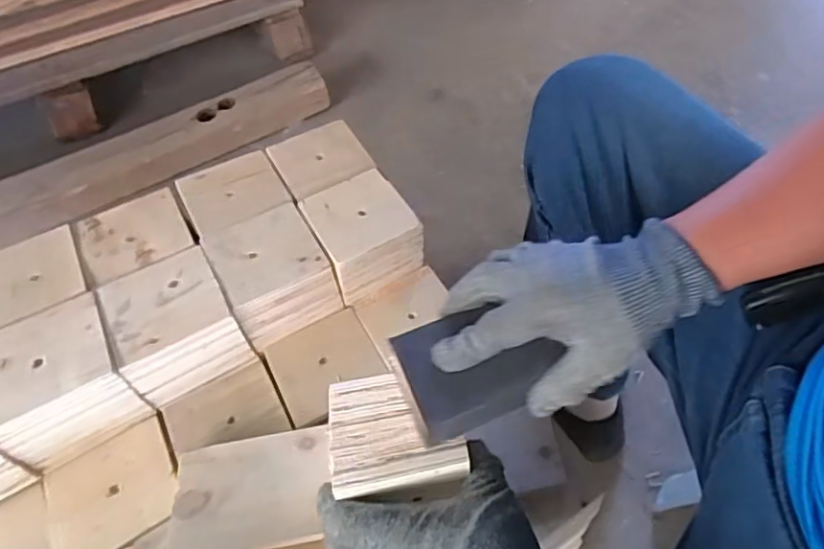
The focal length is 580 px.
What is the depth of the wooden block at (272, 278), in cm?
56.3
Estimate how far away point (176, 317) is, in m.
0.483
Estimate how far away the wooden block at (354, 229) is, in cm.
59.4
